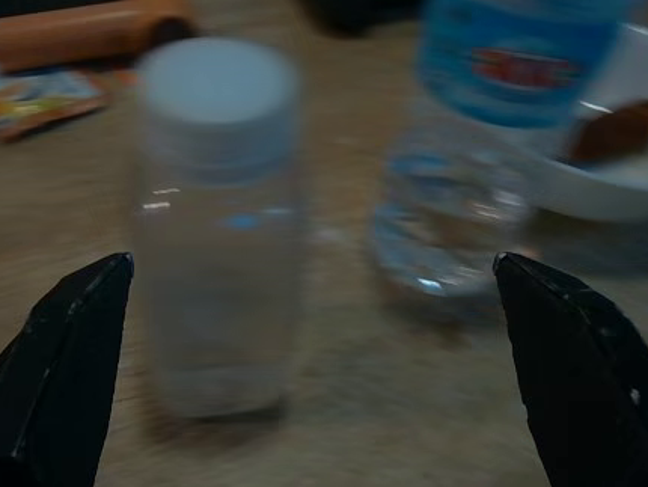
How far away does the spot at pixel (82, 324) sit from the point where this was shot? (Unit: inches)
about 3.1 in
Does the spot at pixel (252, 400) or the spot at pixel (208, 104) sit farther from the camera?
the spot at pixel (252, 400)
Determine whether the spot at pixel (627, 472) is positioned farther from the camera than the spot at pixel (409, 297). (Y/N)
N
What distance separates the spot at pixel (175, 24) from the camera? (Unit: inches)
about 12.8 in
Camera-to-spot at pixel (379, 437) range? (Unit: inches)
about 8.3 in
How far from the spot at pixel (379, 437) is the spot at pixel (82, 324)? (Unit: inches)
about 6.0 in
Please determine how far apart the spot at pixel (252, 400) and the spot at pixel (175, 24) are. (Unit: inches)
about 8.6 in
